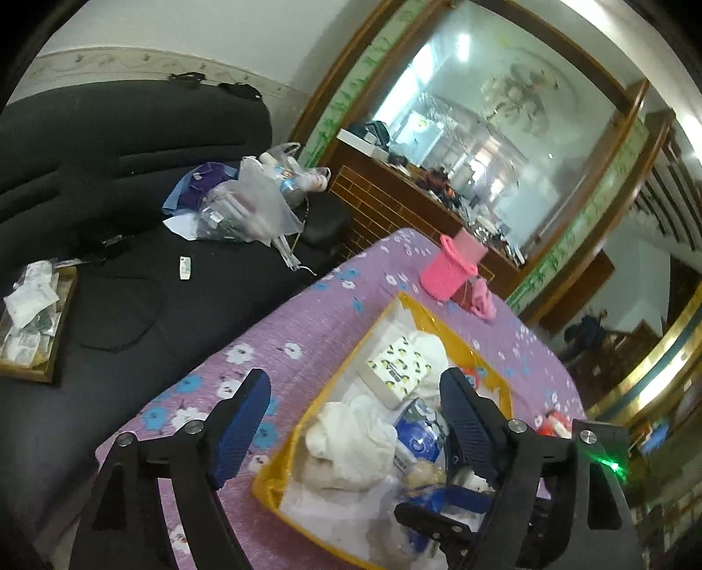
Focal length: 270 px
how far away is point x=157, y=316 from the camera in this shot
Approx. 19.0 in.
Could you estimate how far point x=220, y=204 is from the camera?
Approx. 28.5 in.
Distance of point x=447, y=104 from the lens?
Approx. 43.7 in.
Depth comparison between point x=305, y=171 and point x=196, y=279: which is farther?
Point x=305, y=171.
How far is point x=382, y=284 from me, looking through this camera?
Approx. 16.7 in.
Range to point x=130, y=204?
Approx. 20.7 in.
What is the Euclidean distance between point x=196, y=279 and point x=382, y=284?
Approx. 19.2 in.
